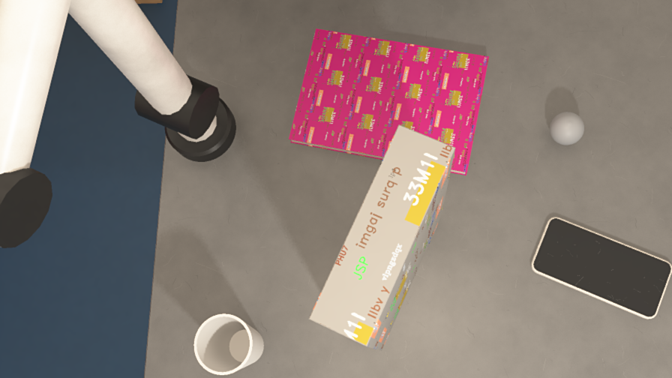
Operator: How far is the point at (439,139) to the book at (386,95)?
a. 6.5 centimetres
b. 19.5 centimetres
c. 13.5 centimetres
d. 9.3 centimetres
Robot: d
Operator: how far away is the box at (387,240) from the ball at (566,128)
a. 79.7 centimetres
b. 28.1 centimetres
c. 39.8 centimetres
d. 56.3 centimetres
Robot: c
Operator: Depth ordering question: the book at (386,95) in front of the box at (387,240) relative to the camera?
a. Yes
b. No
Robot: b
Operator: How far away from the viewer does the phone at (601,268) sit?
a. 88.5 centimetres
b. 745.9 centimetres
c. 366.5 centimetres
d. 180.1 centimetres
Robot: a
